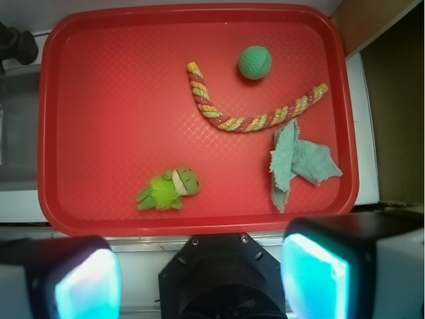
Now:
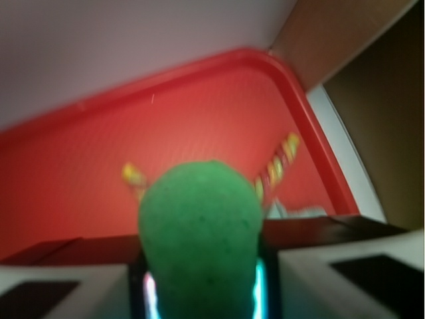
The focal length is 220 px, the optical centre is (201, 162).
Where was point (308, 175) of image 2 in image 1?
[325, 120]
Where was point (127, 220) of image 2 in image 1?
[178, 103]
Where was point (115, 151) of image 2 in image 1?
[185, 52]
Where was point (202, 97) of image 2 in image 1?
[263, 34]
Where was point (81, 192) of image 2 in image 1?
[151, 72]
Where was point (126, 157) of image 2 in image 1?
[192, 58]
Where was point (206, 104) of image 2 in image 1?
[264, 40]
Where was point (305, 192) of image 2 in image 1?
[318, 131]
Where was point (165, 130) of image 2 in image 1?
[227, 49]
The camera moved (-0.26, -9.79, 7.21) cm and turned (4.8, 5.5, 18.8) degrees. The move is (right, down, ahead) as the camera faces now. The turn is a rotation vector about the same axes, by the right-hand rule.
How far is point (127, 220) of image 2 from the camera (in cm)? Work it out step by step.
Match in image 1: (178, 103)
Lens distortion: small
Corrected for the turn = (178, 103) rotated by (-4.8, -5.5, -18.8) degrees = (142, 135)
Shift in y = 135 - 220 = -85 px
Pixels from centre = 135 - 162 = -27 px
Depth = (focal length * move down - pixels from centre * move ahead) / shift = (220 * (-9.79) - (-27) * 7.21) / (-85) = (-2153.8 - (-194.67)) / (-85) = -1959.13 / (-85) = 23.0 cm
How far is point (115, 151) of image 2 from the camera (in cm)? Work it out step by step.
Match in image 1: (185, 52)
Lens distortion: small
Corrected for the turn = (185, 52) rotated by (-4.8, -5.5, -18.8) degrees = (134, 86)
Shift in y = 86 - 151 = -65 px
Pixels from centre = 86 - 162 = -76 px
Depth = (focal length * move down - pixels from centre * move ahead) / shift = (220 * (-9.79) - (-76) * 7.21) / (-65) = (-2153.8 - (-547.96)) / (-65) = -1605.84 / (-65) = 24.7 cm
